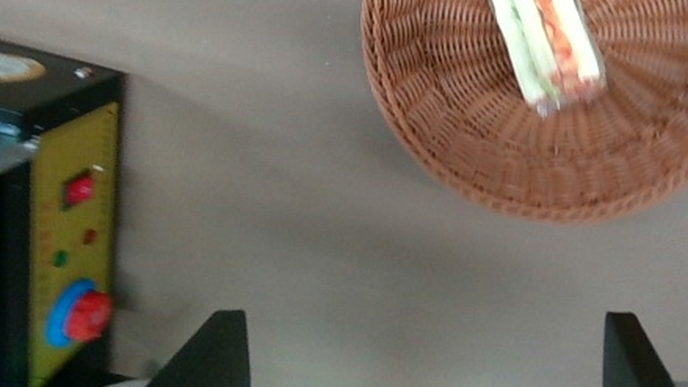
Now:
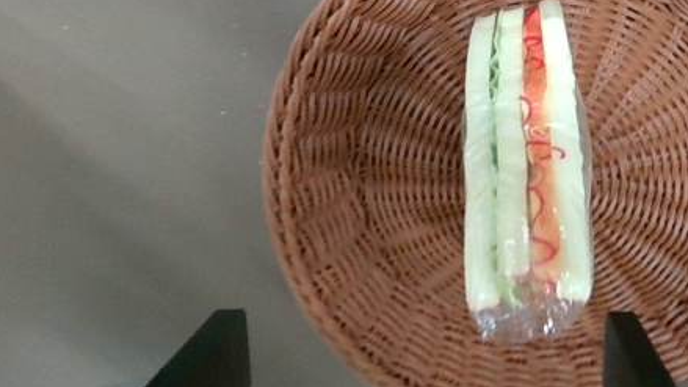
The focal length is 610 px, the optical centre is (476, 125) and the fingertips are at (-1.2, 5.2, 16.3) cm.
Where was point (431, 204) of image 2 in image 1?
[489, 75]
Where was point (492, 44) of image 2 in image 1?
out of view
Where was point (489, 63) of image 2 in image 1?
out of view
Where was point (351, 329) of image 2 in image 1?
[463, 175]
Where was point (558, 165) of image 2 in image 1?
[557, 3]
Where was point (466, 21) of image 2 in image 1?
out of view
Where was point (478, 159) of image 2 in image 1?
[506, 17]
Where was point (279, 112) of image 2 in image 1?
[369, 39]
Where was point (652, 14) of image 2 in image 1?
out of view
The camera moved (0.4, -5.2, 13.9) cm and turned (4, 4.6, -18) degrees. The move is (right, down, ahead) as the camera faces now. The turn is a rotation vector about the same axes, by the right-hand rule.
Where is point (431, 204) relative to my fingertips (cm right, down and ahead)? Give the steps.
In image 1: (489, 75)
Lens distortion: small
With the camera's turn undone = (489, 75) rotated by (-4, -4.6, 18) degrees = (449, 116)
Parallax in y = 116 - 204 = -88 px
Pixels from centre = 116 - 125 = -9 px
Depth = (focal length * move down - pixels from centre * move ahead) / parallax = (610 * (-5.2) - (-9) * 13.9) / (-88) = (-3172 - (-125.1)) / (-88) = -3046.9 / (-88) = 34.6 cm
Right of the camera = (x - centre x) * depth / focal length = (431 - 476) * 34.6 / 610 = -2.6 cm
Down from the camera = (y - centre y) * depth / focal length = (204 - 125) * 34.6 / 610 = 4.5 cm
From the fingertips = (right, down, depth) - fingertips = (-2.6, 4.5, 34.6) - (-1.2, 5.2, 16.3) = (-1.4, -0.7, 18.3) cm
If I closed now, would that point be between the fingertips? no
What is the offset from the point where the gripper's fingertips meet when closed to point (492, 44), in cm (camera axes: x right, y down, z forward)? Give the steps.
In image 1: out of view, so can't triangulate
Depth by eye ≈ 29.4 cm
Right of the camera = (x - centre x) * depth / focal length = (492 - 476) * 29.4 / 610 = 0.8 cm
Down from the camera = (y - centre y) * depth / focal length = (44 - 125) * 29.4 / 610 = -3.9 cm
From the fingertips = (right, down, depth) - fingertips = (0.8, -3.9, 29.4) - (-1.2, 5.2, 16.3) = (2.0, -9.1, 13.1) cm
If I closed now, would that point be between the fingertips? no
